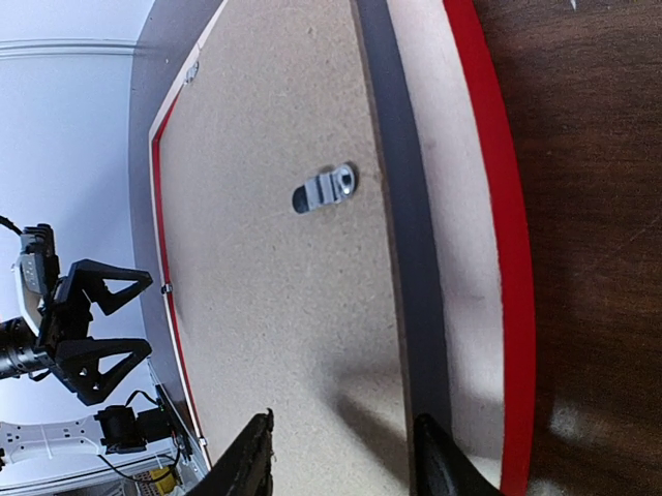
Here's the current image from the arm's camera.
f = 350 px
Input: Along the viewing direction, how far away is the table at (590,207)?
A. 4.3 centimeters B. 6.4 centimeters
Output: B
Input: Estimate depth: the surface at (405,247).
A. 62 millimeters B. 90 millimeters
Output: B
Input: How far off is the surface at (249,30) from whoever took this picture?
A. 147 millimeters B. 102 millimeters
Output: A
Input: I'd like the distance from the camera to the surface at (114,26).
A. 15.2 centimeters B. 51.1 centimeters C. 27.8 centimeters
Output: B
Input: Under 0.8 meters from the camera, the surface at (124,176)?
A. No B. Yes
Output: B
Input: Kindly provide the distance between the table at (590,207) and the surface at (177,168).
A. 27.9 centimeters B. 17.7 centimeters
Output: A
